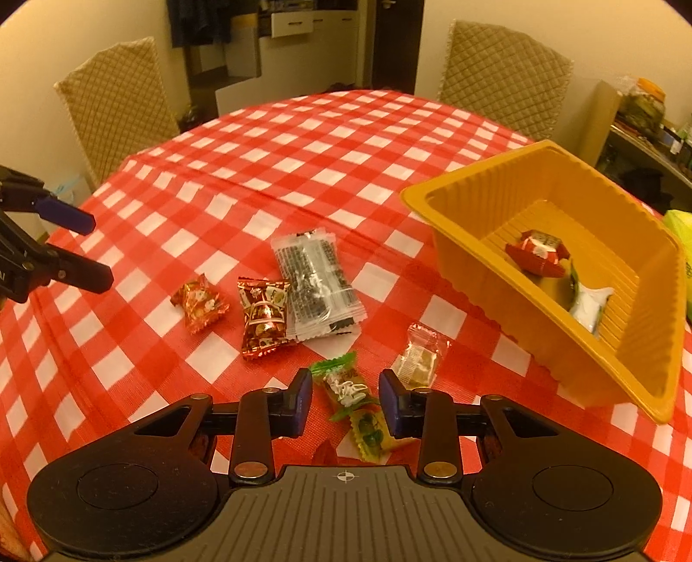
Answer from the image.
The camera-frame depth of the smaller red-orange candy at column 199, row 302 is 199 mm.
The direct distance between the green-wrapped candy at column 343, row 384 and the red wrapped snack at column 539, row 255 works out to 179 mm.
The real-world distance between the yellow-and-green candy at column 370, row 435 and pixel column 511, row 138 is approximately 518 mm.
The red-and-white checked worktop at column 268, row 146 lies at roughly 372 mm from the camera.
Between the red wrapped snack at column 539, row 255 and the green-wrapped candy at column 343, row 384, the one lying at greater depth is the red wrapped snack.
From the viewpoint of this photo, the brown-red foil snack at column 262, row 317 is 191 mm away.
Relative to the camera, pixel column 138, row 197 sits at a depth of 305 mm.
